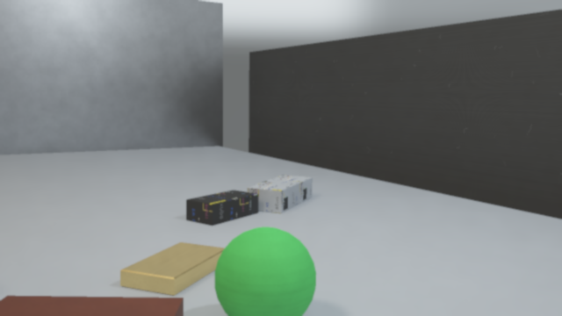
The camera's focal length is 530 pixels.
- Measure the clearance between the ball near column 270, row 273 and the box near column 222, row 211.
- About 20.7 cm
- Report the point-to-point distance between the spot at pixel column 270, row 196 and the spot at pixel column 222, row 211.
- About 7.1 cm
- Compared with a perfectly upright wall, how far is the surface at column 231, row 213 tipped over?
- About 0 degrees
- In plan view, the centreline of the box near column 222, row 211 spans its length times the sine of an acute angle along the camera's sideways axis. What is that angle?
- About 36 degrees
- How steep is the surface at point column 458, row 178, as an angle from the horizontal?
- About 90 degrees
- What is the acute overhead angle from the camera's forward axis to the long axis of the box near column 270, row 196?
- About 22 degrees
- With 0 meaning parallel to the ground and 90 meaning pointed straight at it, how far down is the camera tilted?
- About 7 degrees
